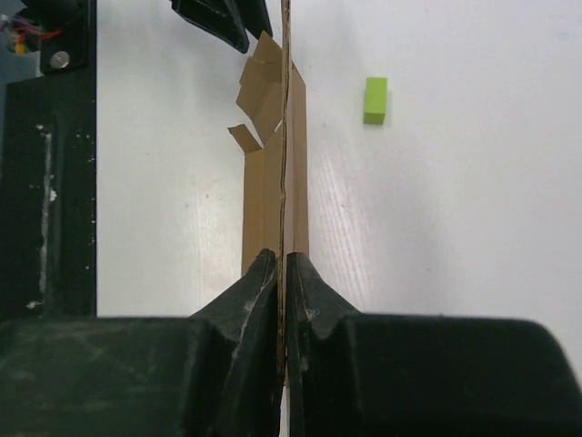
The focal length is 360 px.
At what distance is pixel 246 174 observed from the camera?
439mm

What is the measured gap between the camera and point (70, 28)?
20.64 inches

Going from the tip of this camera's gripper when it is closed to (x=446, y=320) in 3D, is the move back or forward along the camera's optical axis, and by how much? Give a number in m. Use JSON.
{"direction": "back", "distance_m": 0.116}

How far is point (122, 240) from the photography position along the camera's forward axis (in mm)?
435

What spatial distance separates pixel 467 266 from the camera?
38.3cm

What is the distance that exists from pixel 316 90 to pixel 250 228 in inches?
7.82

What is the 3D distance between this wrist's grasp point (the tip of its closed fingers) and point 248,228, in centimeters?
27.4

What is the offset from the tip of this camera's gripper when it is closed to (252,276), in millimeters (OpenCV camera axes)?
(-9, 0, -40)

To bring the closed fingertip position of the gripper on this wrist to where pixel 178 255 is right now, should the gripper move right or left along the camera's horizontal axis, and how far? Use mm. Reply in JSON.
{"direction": "left", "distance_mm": 127}

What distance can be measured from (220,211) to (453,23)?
39.3cm

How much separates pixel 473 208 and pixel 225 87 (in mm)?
344

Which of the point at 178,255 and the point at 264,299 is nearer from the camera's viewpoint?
the point at 264,299

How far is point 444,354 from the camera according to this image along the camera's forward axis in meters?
0.03

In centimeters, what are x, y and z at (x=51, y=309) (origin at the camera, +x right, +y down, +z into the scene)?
(-28.1, 11.0, 41.8)

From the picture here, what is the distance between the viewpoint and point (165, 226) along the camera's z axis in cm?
43.3

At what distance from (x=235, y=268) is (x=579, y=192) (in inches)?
15.47

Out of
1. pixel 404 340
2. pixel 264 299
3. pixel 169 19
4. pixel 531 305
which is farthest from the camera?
pixel 169 19

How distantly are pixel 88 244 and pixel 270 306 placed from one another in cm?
42.3

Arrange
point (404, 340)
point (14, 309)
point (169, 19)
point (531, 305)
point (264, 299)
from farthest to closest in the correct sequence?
1. point (169, 19)
2. point (14, 309)
3. point (531, 305)
4. point (264, 299)
5. point (404, 340)

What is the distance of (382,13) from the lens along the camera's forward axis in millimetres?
485

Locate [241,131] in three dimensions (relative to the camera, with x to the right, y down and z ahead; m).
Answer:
(-0.060, -0.107, 0.453)

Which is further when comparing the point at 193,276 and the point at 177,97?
the point at 177,97

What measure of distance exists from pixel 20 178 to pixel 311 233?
15.58 inches

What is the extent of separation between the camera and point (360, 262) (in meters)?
0.40

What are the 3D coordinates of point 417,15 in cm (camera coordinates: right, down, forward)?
(17.5, -27.0, 47.8)

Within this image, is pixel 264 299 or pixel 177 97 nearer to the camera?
pixel 264 299

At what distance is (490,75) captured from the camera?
44.3cm
